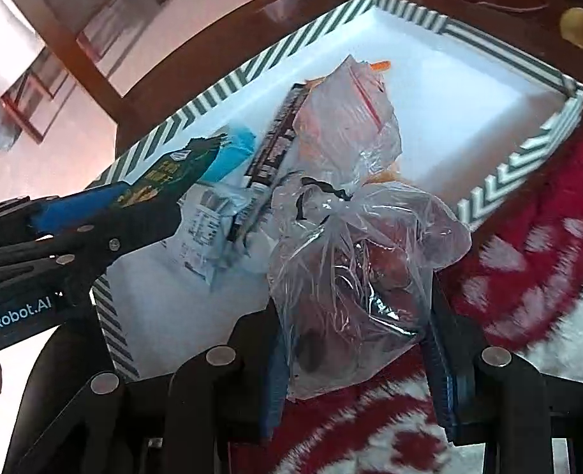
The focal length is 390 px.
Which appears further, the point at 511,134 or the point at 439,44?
the point at 439,44

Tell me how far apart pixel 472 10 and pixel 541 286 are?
26.6 centimetres

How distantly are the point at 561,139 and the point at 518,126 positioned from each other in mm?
32

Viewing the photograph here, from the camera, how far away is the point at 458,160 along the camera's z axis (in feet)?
0.749

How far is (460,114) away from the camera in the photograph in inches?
9.59

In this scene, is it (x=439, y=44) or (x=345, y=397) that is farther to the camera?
(x=439, y=44)

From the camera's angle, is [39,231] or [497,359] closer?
[497,359]

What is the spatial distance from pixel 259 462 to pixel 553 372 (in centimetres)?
16.8

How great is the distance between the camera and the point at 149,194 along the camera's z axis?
0.582 ft

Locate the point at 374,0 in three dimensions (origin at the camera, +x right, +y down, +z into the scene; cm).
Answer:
(7.1, -21.9, 31.3)

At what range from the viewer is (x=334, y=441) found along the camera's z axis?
20.2cm

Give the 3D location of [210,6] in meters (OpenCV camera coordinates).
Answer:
(-0.390, -0.980, 1.486)

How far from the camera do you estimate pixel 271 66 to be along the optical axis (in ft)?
1.052

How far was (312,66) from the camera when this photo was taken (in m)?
0.326

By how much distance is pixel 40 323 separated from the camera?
0.333ft

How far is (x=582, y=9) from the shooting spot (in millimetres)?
344

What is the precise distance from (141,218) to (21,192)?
1633 millimetres
